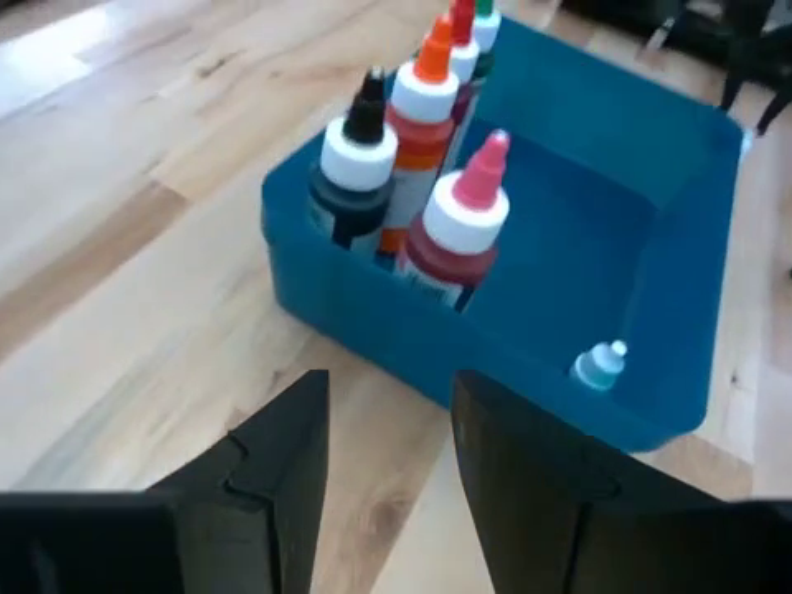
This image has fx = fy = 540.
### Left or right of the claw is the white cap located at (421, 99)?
right

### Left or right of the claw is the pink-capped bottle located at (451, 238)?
right

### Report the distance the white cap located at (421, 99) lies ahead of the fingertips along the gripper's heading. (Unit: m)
Around 0.146 m to go.

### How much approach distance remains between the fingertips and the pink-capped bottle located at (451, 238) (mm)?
Looks like 86 mm.

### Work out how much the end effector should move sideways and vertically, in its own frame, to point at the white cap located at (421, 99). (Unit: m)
Go 0.021 m to the right and 0.059 m up.

